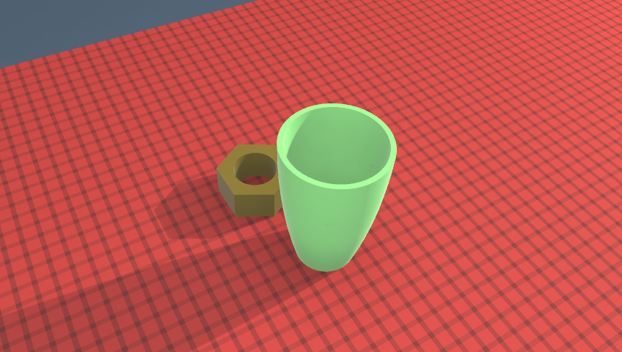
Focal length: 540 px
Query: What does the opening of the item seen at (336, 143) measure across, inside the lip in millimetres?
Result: 48
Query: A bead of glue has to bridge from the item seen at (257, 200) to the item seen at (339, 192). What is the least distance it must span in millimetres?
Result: 13
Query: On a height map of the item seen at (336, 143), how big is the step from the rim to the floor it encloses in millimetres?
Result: 74
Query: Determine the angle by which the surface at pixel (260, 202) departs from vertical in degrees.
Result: 0
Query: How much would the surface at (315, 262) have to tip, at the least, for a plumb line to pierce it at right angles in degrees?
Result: 78
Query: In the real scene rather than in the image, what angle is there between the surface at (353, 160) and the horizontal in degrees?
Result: 85
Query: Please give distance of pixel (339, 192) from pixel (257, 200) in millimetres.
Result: 88
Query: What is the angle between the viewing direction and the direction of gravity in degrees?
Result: 41
